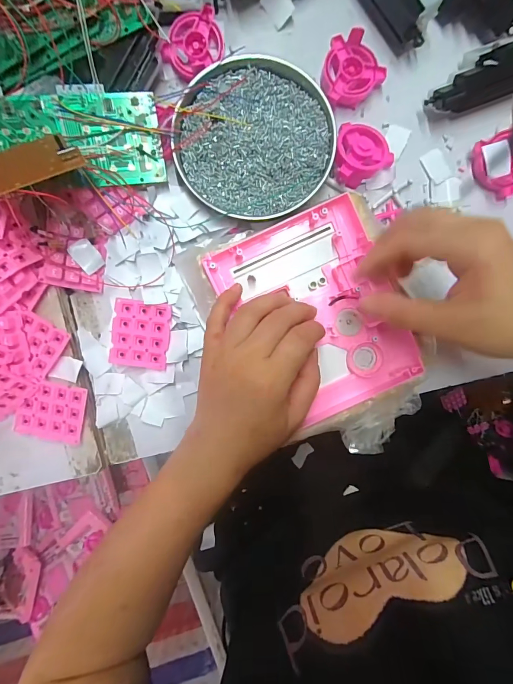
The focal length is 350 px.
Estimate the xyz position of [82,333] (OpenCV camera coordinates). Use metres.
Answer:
(-0.164, -0.008, 0.327)

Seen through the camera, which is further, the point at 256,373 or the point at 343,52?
the point at 343,52

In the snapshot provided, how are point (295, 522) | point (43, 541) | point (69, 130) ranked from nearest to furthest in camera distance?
point (69, 130) < point (295, 522) < point (43, 541)

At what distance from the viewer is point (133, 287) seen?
0.32m

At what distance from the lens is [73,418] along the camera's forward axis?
1.015 ft

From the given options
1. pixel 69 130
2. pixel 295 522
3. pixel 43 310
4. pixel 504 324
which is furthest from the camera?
pixel 295 522

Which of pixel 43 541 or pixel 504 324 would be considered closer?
pixel 504 324

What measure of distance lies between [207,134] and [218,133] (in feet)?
0.03

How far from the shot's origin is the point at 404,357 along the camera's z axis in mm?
295

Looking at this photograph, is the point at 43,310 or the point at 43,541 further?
the point at 43,541

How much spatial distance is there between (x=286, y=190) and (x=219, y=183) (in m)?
0.06

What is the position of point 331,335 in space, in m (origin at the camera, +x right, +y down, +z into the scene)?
(0.065, -0.006, 0.299)

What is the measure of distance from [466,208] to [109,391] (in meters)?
0.38

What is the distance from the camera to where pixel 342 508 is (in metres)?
0.40

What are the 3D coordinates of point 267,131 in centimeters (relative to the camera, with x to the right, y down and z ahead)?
(1.0, -18.6, 30.3)

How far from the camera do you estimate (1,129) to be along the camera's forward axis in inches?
10.55

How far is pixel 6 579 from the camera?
0.82 metres

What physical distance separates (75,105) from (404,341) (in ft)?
1.08

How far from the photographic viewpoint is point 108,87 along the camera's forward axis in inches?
10.88

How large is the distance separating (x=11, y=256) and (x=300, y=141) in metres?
0.26

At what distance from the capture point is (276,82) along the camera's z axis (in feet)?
0.99

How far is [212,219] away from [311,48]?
18.1cm

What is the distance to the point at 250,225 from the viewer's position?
31.9cm
